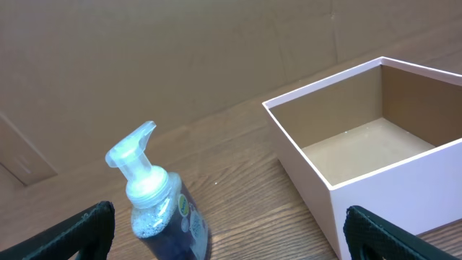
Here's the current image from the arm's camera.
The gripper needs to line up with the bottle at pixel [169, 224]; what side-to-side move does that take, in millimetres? For the bottle at pixel [169, 224]: 56 millimetres to the left.
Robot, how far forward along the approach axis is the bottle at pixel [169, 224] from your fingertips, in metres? 0.083 metres.
